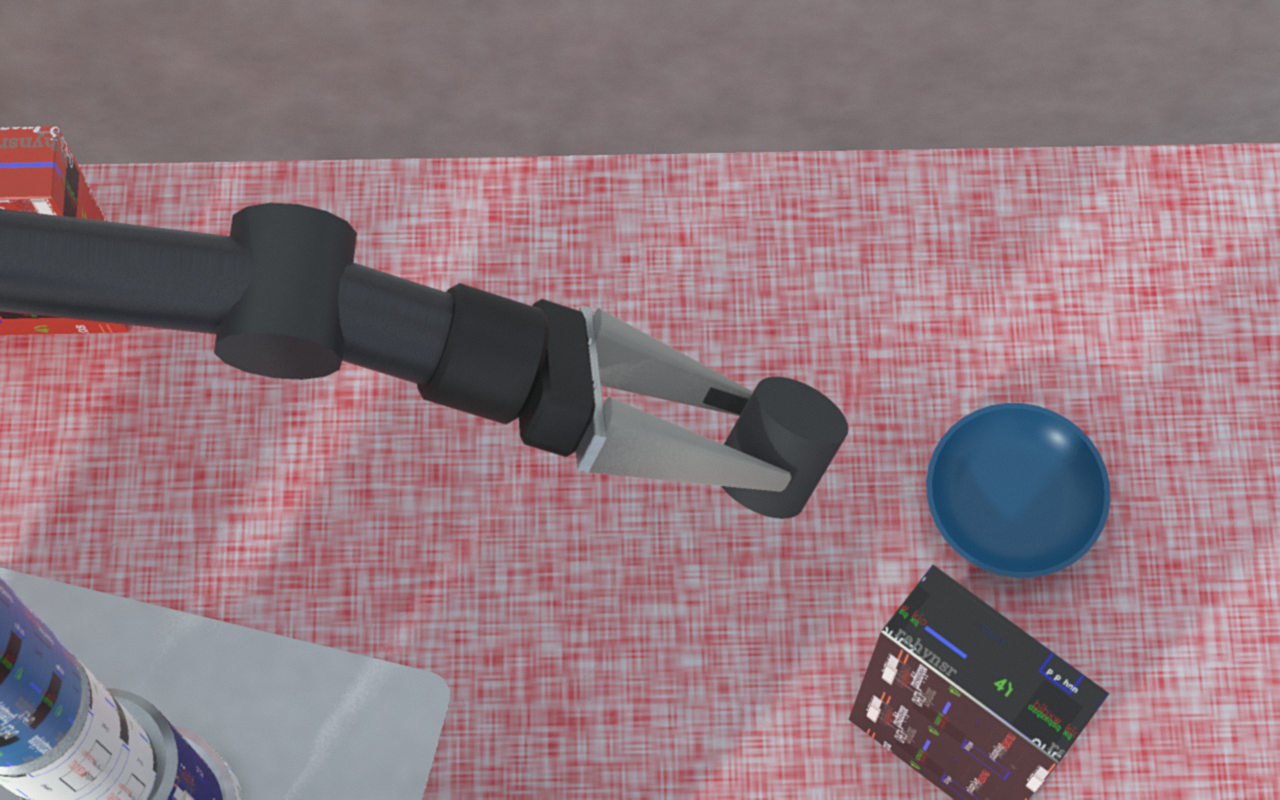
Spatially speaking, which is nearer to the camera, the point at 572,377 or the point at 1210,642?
the point at 572,377

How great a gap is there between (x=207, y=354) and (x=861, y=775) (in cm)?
40.1

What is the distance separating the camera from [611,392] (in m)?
1.21

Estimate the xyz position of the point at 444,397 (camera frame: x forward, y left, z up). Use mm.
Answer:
(1031, 86, 1)

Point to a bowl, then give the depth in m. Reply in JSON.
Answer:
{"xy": [1018, 490], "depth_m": 1.186}

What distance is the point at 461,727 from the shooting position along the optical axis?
114.9cm

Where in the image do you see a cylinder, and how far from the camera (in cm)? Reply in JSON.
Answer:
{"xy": [787, 442], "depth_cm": 106.3}

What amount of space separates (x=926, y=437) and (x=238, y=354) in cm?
37.5

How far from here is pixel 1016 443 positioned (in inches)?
47.02

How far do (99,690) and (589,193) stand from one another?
0.46 metres

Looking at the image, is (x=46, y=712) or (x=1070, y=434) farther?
(x=1070, y=434)

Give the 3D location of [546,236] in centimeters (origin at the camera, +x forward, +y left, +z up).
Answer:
(124.1, 5.0, 8.7)

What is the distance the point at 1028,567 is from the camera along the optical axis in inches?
45.78

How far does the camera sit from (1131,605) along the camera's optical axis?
1.17 m

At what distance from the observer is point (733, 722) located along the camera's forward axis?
1.15 meters

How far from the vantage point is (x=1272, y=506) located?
118.7 cm

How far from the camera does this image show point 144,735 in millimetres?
965

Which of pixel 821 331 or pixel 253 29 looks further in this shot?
pixel 253 29

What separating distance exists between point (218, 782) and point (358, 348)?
23.1 centimetres
